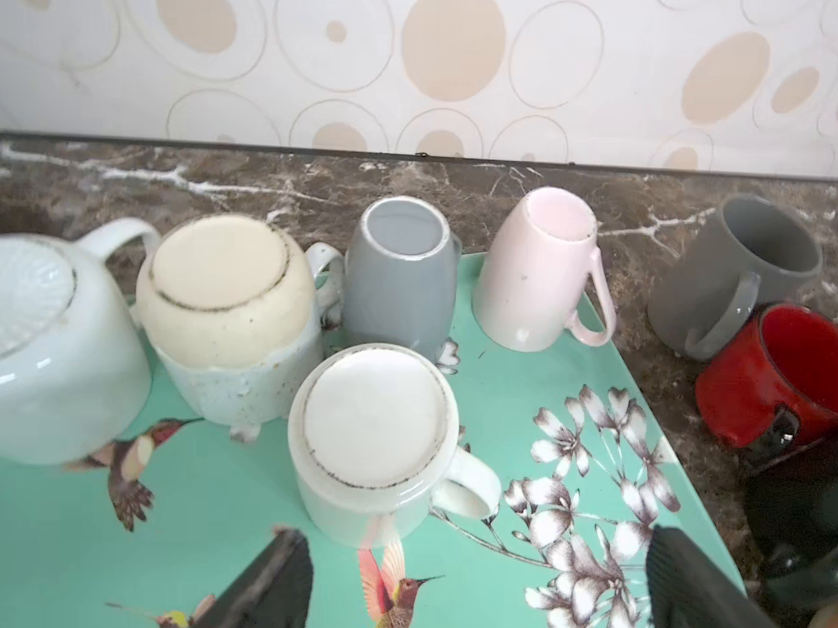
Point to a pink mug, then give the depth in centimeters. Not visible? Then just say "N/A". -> (543,271), 29.8 cm
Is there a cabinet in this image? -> No
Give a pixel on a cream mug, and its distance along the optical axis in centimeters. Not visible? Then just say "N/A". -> (226,291), 22.3 cm
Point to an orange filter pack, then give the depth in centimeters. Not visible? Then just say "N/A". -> N/A
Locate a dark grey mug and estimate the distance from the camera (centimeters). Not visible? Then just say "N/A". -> (743,265), 31.5 cm
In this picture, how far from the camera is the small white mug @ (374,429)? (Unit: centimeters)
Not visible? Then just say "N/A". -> 21.2
